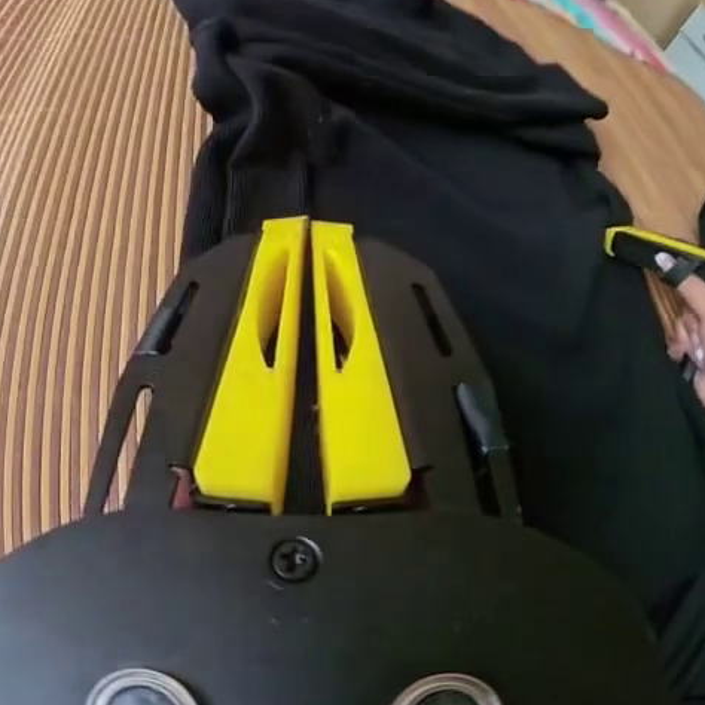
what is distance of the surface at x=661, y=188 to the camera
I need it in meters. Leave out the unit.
0.528
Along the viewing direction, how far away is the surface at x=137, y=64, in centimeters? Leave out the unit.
25.1
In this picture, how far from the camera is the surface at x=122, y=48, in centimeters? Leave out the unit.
24.9
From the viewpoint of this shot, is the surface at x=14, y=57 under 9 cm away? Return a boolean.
False
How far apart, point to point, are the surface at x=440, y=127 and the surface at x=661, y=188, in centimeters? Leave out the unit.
44.6
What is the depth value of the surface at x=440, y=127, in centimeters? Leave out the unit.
34.3
